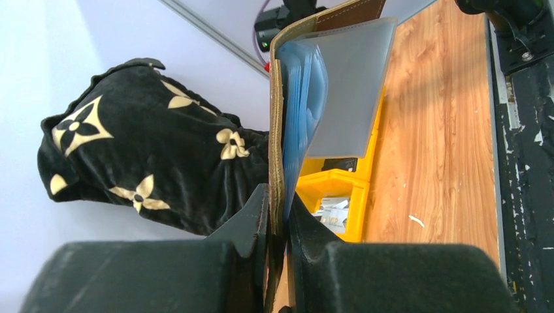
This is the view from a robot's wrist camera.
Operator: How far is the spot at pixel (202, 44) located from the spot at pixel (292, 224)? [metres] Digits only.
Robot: 1.057
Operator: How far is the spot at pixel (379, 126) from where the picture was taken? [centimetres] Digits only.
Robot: 62.1
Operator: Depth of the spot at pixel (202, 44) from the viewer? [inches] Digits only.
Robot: 39.9
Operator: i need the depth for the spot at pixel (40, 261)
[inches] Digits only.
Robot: 24.6
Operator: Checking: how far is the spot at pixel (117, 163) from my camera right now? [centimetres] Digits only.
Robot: 62.6
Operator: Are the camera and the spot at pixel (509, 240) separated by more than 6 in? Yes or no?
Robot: Yes.
